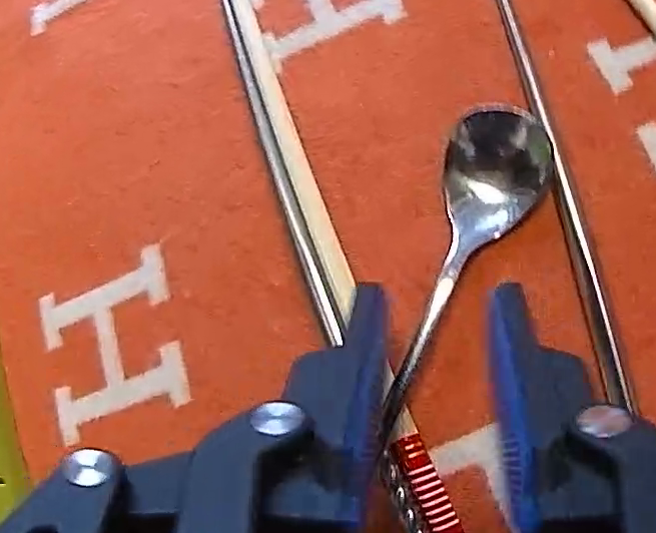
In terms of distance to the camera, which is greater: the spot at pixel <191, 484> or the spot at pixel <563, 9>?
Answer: spot at pixel <563, 9>
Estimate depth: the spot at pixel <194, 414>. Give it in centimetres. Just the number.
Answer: 15.3
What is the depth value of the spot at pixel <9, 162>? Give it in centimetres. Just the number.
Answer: 19.4
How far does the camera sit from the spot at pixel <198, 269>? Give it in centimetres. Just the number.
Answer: 16.2
